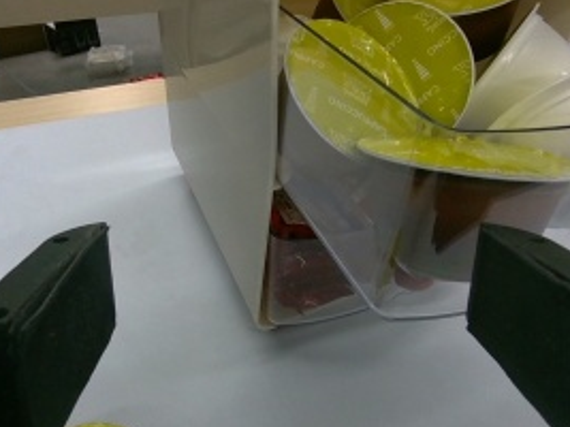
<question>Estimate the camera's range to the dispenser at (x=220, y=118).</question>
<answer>About 18.9 cm.</answer>
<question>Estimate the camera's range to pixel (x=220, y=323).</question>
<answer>About 24.0 cm.</answer>
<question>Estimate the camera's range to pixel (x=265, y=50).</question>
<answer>About 12.6 cm.</answer>
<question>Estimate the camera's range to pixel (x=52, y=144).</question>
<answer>About 34.8 cm.</answer>
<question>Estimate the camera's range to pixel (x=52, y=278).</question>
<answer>About 7.3 cm.</answer>
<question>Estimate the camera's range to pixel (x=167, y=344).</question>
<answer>About 22.7 cm.</answer>
